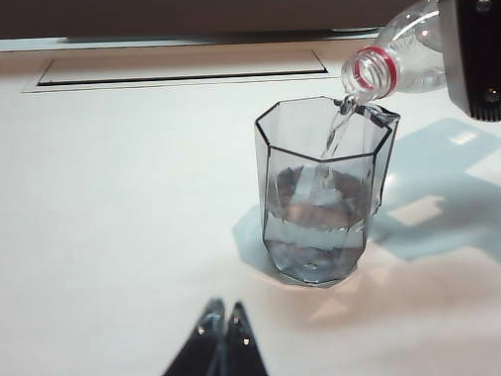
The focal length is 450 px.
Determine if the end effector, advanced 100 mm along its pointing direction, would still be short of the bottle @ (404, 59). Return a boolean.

true

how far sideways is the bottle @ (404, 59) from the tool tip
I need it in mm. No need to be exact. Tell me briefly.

Maybe 92 mm to the right.

